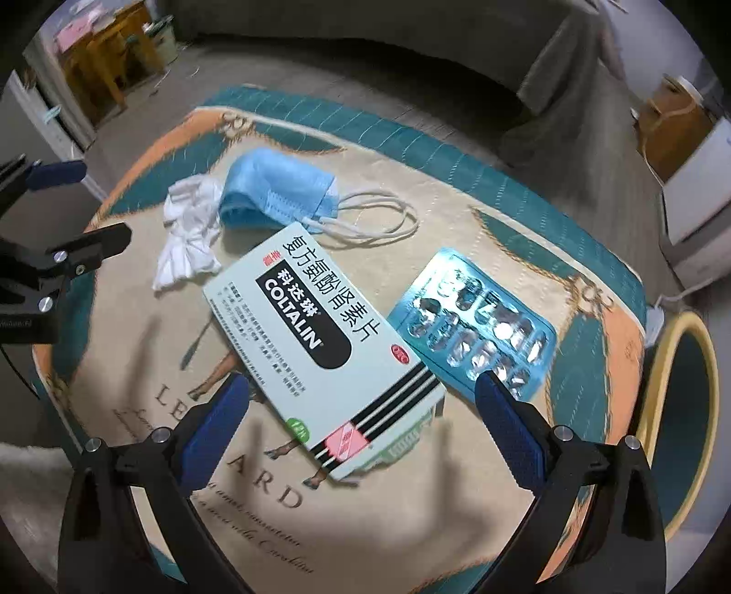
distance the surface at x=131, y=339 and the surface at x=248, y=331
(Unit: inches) ~4 inches.
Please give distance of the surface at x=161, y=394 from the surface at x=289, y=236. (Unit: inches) ~5 inches.
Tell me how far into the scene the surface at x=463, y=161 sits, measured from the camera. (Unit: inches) ~7 inches.
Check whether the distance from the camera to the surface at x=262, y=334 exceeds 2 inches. Yes.
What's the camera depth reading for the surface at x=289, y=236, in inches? ~6 inches.
